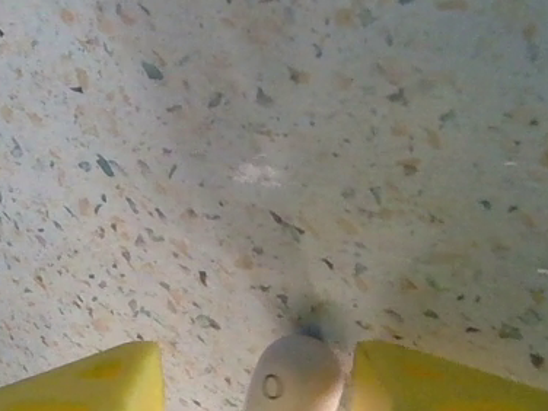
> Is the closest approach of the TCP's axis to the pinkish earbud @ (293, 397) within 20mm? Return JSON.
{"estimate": true}
